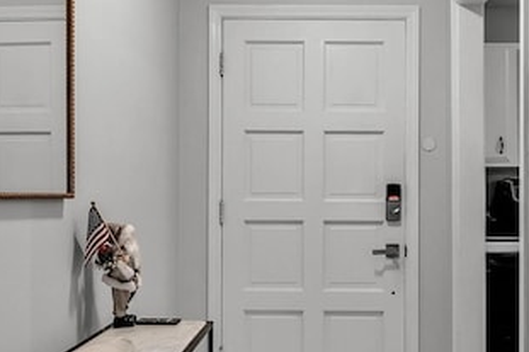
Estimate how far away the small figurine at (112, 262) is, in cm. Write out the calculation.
Edges: (92, 202), (128, 326)
True span ≈ 38.7 cm
Apparent span = √((128 − 92)² + (326 − 202)²) = 129 px
Focal length ≈ 640 px
Depth = focal length × true span / apparent span = 640 × 38.7 / 129 = 192.0 cm
